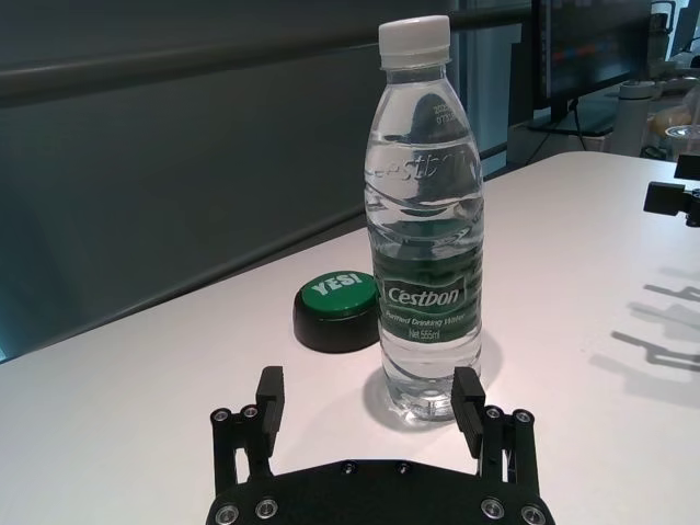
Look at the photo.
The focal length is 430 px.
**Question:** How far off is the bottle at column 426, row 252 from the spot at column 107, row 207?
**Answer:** Around 77.0 centimetres, point to point.

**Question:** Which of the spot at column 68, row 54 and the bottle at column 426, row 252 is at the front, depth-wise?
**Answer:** That's the bottle at column 426, row 252.

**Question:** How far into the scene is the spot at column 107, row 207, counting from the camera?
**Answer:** 79.7 centimetres.

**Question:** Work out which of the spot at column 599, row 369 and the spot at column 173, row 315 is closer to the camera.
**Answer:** the spot at column 599, row 369

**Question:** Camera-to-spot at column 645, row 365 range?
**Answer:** It's roughly 29.3 centimetres from the lens.

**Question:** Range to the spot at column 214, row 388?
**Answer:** It's about 32.5 centimetres away.

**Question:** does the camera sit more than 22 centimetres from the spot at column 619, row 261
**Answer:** Yes

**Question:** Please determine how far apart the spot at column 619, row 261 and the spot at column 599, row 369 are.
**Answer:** They're about 16.8 centimetres apart.

